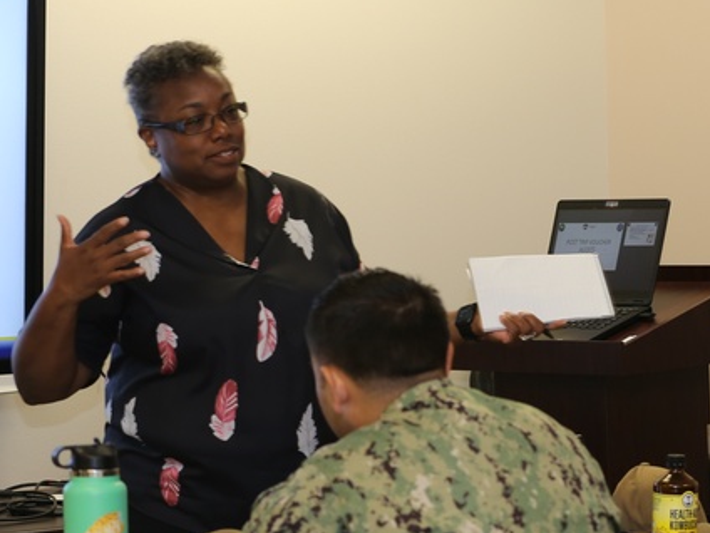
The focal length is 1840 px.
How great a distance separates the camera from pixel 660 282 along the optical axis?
4.44 meters

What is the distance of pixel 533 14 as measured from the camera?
5334mm

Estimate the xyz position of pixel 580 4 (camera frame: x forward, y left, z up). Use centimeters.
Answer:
(542, -67, 77)

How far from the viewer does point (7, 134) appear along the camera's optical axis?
4286 millimetres

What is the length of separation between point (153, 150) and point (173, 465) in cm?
56

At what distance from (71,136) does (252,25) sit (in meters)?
0.60

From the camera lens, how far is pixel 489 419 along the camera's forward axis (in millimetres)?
2339

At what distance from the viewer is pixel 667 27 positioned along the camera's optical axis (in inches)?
206

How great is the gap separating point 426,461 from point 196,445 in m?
0.97

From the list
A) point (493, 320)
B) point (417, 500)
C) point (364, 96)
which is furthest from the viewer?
point (364, 96)

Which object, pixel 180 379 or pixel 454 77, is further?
pixel 454 77

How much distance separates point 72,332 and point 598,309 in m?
0.91

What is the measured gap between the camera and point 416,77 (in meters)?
5.15

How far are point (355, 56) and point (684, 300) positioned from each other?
1321 mm

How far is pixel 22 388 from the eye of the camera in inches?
128

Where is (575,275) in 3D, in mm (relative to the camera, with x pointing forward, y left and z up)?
(3223, -385, -16)

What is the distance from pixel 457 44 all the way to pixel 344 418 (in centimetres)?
294

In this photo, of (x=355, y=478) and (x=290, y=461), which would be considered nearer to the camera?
(x=355, y=478)

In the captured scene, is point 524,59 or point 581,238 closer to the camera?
point 581,238

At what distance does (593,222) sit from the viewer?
4136mm

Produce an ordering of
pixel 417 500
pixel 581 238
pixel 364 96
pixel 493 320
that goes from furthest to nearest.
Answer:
pixel 364 96, pixel 581 238, pixel 493 320, pixel 417 500

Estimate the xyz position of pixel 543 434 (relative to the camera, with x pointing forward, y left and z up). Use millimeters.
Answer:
(2376, -242, -216)

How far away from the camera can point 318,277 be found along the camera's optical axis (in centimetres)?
332
